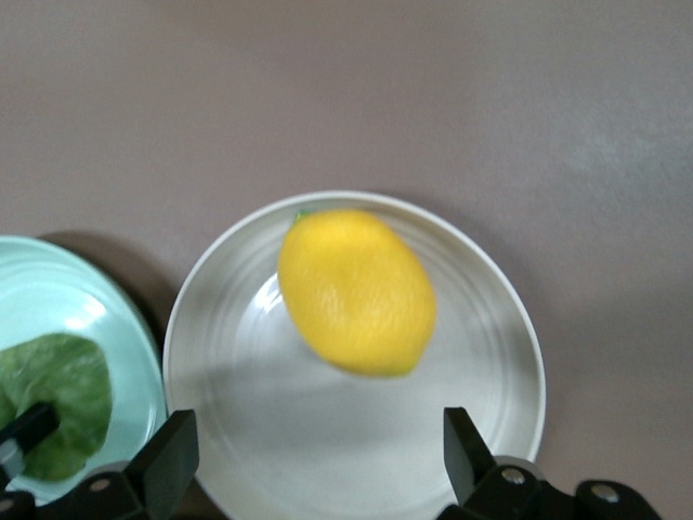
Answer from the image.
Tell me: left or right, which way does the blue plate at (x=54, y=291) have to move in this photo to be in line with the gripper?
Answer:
right
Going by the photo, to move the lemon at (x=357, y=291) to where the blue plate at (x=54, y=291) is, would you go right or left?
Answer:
left
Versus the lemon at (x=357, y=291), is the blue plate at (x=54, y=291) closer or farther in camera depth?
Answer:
farther
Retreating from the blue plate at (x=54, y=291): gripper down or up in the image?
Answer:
down
